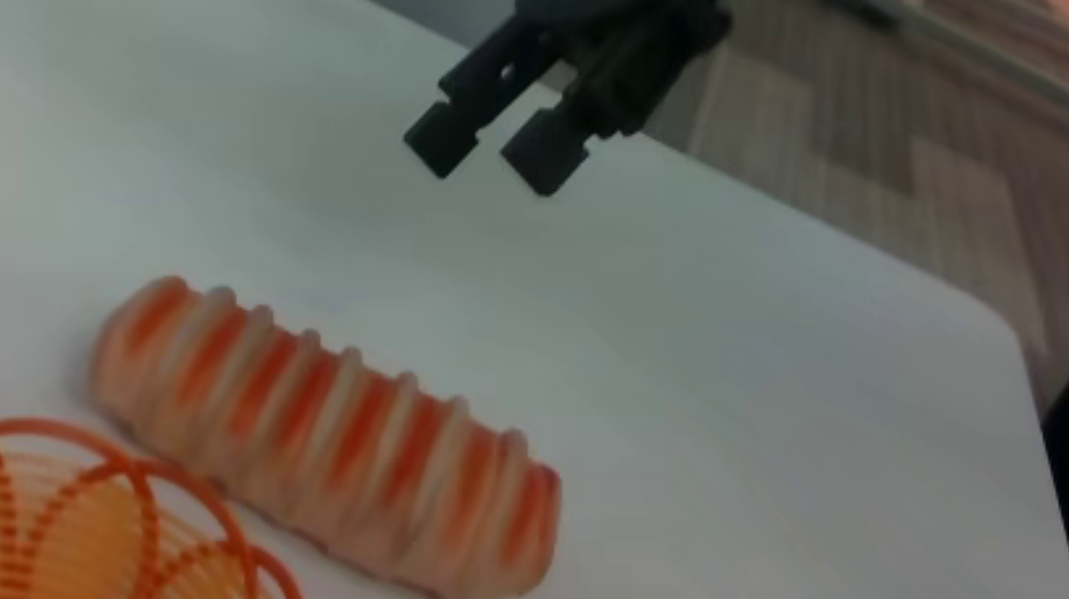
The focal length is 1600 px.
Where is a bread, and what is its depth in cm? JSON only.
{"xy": [329, 442], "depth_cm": 44.1}
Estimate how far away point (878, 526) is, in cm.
56.8
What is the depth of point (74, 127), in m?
0.611
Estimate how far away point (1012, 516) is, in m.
0.612
